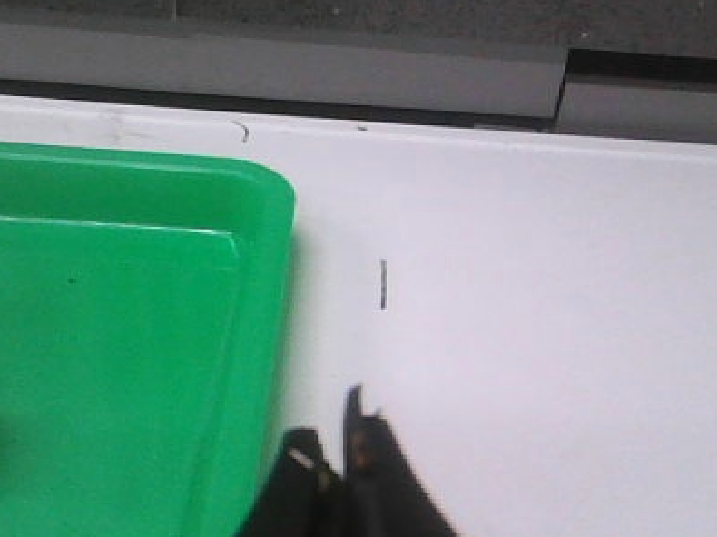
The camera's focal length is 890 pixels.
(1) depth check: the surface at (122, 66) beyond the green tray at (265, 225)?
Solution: Yes
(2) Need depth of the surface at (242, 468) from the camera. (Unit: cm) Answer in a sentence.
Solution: In camera coordinates, the surface at (242, 468) has a depth of 27.2 centimeters.
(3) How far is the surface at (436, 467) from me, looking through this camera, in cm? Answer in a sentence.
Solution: The distance from the camera to the surface at (436, 467) is 31.6 centimeters.
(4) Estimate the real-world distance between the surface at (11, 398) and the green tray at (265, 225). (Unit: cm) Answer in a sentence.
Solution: The 3D distance between the surface at (11, 398) and the green tray at (265, 225) comes to 12.4 centimeters.
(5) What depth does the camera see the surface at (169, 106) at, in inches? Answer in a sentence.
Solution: The estimated depth of the surface at (169, 106) from the camera is 21.4 inches.
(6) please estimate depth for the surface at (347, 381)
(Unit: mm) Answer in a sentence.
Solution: The surface at (347, 381) is at a depth of 347 millimeters.
